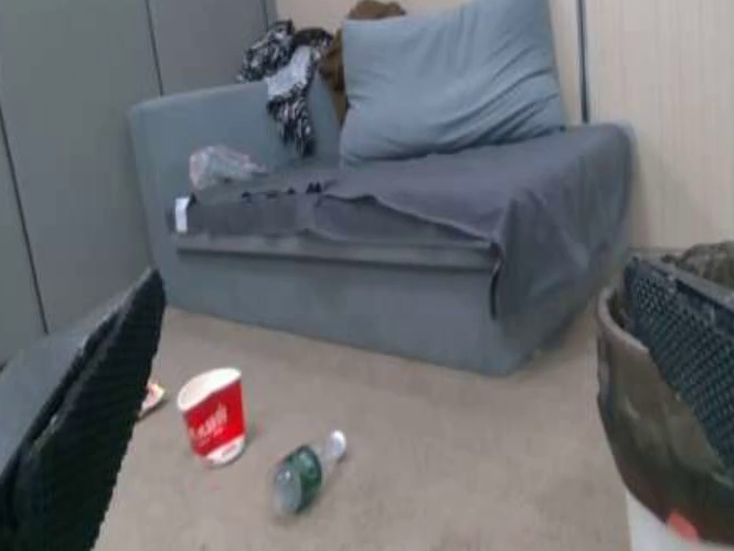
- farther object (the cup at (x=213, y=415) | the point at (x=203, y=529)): the cup at (x=213, y=415)
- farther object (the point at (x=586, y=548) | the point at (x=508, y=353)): the point at (x=508, y=353)
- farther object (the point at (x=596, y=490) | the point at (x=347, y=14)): the point at (x=347, y=14)
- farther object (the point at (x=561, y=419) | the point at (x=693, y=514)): the point at (x=561, y=419)
